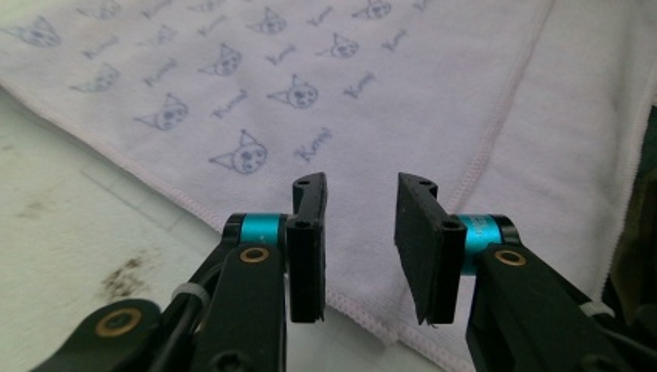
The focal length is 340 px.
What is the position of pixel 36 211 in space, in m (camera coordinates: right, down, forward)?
(-0.153, 0.013, 0.175)

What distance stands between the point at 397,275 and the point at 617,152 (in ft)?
0.525

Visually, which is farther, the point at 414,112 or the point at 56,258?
the point at 414,112

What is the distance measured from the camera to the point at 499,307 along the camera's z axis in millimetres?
61

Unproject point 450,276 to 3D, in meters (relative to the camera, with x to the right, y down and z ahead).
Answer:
(0.028, 0.021, 0.076)

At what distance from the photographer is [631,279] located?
0.233 m

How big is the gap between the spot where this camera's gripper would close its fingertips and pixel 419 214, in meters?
0.030

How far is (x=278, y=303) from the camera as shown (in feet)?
0.185

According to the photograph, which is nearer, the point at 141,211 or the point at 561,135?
the point at 141,211

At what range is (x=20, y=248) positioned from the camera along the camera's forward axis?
0.536 ft

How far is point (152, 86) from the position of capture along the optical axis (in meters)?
0.226

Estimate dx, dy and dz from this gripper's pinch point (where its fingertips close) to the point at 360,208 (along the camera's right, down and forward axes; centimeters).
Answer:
(0.6, 0.4, 5.8)

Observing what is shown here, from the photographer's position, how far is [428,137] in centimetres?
19.6

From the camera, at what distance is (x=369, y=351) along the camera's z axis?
0.136 meters

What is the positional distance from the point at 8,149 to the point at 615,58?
398 millimetres

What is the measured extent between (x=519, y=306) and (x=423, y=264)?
0.028 m

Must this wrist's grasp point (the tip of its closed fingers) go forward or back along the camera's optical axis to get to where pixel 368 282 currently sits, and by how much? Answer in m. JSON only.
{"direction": "forward", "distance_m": 0.037}

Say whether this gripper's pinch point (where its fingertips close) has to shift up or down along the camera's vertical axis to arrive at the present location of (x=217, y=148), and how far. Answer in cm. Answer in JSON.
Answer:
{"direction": "up", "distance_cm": 3.0}

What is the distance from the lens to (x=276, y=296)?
2.29 inches

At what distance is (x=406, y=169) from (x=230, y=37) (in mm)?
171

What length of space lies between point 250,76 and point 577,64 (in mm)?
225

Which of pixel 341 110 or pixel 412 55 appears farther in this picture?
pixel 412 55

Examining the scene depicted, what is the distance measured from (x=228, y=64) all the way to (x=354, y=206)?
0.468ft

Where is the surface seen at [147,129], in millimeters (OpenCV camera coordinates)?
(-110, -35, 204)

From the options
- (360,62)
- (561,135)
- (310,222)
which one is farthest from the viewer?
(360,62)

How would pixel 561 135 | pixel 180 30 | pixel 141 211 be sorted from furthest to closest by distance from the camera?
pixel 180 30
pixel 561 135
pixel 141 211

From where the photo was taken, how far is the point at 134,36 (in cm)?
25.9
